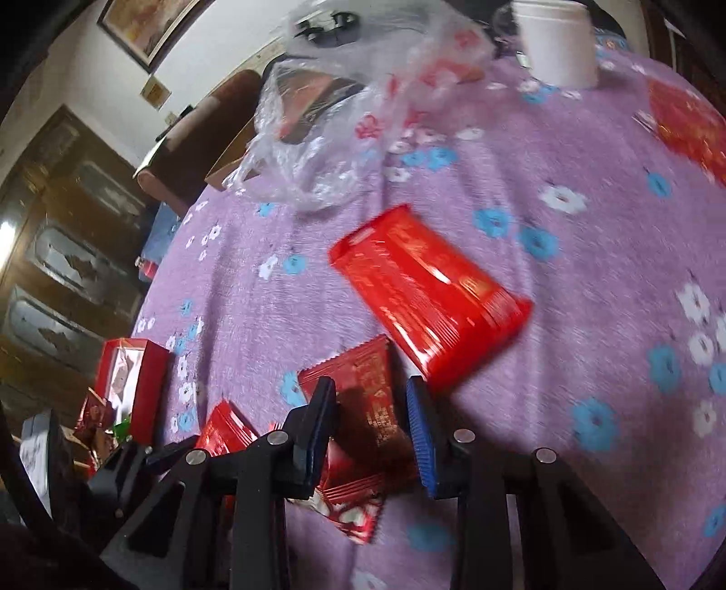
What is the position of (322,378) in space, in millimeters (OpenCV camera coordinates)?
(-19, 27, 112)

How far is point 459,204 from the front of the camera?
15.6 centimetres

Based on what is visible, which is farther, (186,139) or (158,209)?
(158,209)

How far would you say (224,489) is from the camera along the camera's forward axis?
0.198 feet

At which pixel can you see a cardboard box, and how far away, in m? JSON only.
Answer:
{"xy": [226, 159], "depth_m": 0.385}

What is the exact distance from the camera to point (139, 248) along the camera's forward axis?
226.5 centimetres

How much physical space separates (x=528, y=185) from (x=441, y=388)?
13.2 centimetres

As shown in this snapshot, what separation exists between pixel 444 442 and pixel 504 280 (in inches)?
3.45

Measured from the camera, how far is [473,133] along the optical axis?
176 mm

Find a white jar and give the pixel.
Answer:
(558, 41)

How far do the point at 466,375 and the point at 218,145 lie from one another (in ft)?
5.202

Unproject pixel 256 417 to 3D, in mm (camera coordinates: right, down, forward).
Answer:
(-73, 68, 162)

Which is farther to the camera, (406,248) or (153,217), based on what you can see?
(153,217)

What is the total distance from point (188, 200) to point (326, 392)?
140.9 cm

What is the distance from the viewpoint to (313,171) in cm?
19.6

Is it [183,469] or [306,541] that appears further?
[306,541]

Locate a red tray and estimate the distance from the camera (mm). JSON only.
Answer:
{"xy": [145, 386], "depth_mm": 208}

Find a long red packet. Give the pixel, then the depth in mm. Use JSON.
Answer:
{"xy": [426, 290], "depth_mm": 129}

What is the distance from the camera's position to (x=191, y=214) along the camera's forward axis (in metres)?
0.377

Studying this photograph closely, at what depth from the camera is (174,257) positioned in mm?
349

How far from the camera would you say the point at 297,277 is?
196mm

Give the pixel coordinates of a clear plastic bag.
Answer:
(354,100)

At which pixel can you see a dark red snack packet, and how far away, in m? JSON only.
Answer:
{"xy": [367, 408], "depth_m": 0.110}
